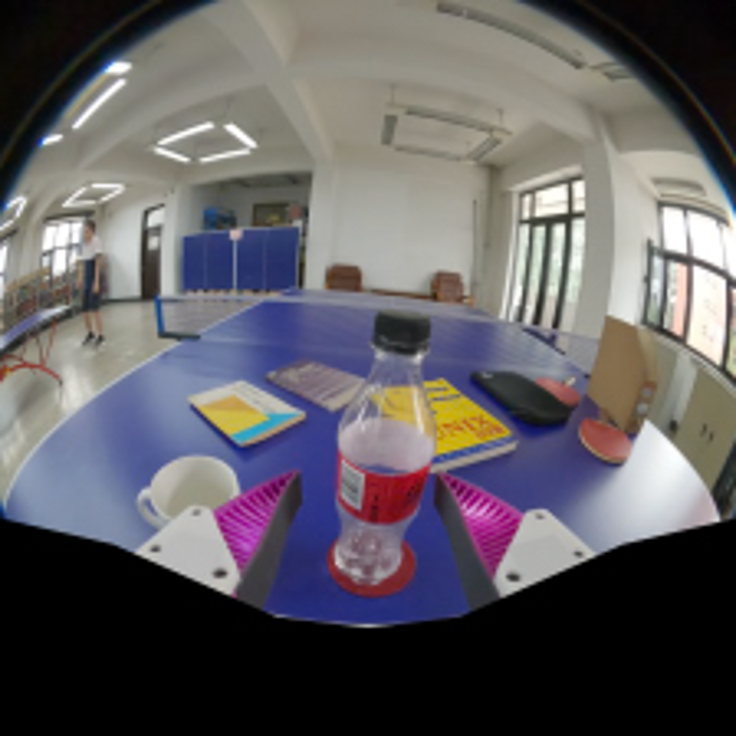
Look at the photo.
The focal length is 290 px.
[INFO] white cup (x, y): (185,484)
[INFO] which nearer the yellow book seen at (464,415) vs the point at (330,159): yellow book seen at (464,415)
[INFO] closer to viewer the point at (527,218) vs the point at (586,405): point at (586,405)
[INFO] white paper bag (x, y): no white paper bag in this image
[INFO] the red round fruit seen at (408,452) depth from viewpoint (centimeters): no red round fruit in this image
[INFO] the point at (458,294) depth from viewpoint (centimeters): 577
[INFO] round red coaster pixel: (372,589)
